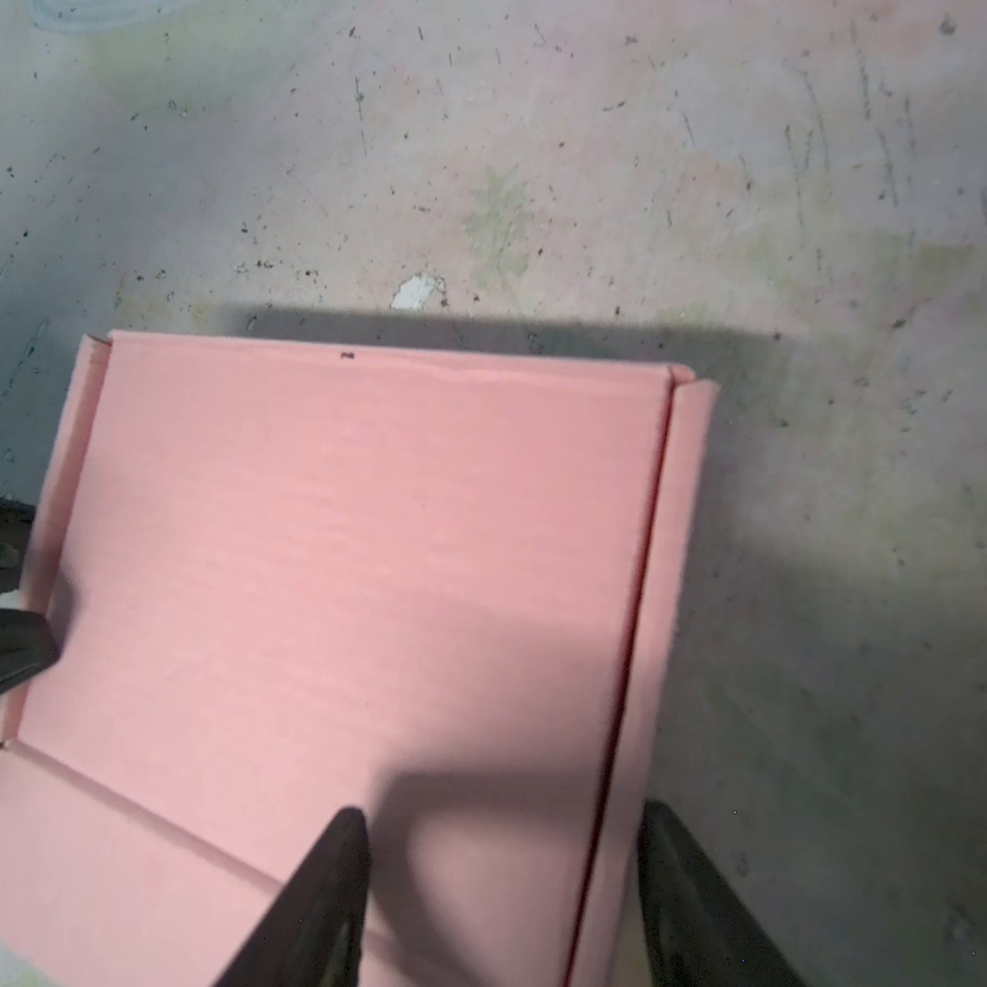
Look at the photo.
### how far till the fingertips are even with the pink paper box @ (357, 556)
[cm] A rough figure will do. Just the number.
3

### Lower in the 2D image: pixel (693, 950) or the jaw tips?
pixel (693, 950)

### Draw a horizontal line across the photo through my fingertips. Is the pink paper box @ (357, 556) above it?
yep

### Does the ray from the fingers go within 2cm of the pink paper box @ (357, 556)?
nope

